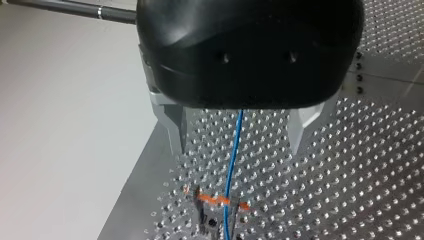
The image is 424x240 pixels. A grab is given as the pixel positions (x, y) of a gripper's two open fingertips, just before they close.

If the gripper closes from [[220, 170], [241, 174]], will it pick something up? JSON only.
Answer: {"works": true}

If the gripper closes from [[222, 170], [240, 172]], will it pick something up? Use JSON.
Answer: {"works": true}

